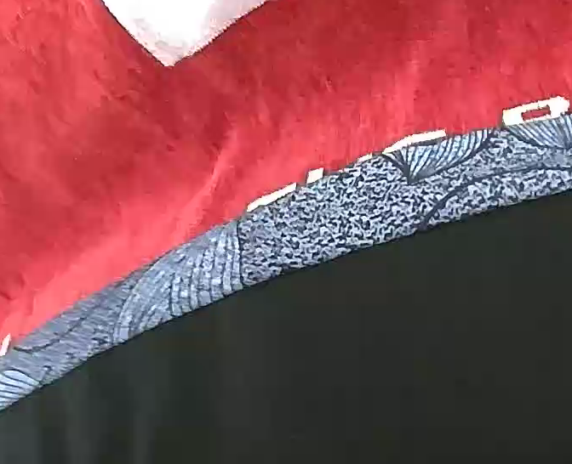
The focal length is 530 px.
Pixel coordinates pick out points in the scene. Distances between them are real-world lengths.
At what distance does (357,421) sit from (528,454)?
5.0 centimetres

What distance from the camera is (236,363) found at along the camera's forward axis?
0.177 metres

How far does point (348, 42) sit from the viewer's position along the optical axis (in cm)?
22.4

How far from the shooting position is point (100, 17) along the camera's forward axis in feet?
0.692

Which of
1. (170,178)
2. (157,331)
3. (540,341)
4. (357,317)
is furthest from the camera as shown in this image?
(170,178)

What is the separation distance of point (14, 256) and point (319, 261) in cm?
24.6

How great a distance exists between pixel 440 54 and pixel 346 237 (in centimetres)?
10.1

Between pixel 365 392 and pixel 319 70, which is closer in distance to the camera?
pixel 365 392

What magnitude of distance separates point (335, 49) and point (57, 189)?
169 millimetres

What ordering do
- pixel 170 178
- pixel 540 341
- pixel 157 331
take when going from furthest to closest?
pixel 170 178 → pixel 157 331 → pixel 540 341

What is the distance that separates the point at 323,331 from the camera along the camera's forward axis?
0.163 meters

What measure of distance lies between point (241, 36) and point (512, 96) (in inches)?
4.63

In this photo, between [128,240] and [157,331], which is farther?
[128,240]

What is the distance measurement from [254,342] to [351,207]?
57mm

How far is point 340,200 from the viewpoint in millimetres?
188

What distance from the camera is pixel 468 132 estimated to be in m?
0.194

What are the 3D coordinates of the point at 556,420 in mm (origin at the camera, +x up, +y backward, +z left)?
(-46, -112, -67)

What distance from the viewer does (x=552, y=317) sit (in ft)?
0.413

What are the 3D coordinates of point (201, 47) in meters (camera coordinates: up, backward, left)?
(0.084, -0.226, 0.041)

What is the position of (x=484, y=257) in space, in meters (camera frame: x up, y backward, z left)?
(-0.007, -0.146, -0.058)

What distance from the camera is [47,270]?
13.22 inches

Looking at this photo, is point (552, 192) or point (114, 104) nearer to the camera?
point (552, 192)

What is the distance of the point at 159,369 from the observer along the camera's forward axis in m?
0.197
